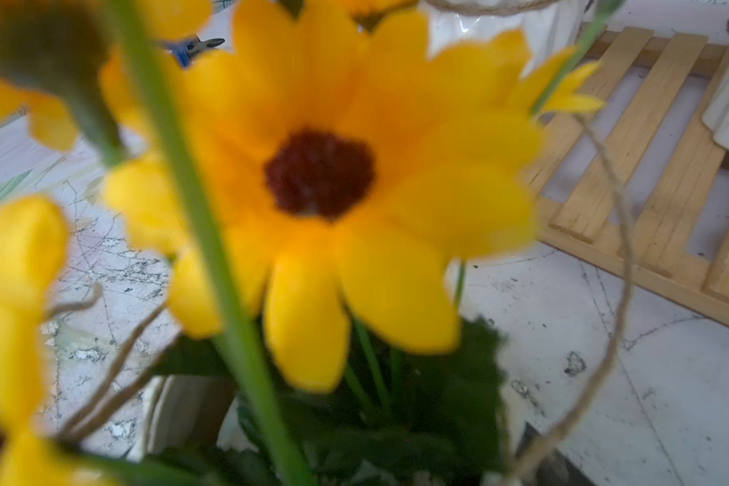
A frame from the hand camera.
Query: How far across, left or right, is the white ribbed sunflower pot at (538,1) from the jaws, in mm? No need to be exact. Count right as positive.
Result: 98
Query: How far ahead of the fingertips is the white ribbed sunflower pot at (538,1), measured along the gripper's pointing direction, in mm? No need to be exact.
Result: 135
Query: My camera shows the white ribbed sunflower pot at (538,1); should I move up or down in this frame to point straight at it?
Result: up
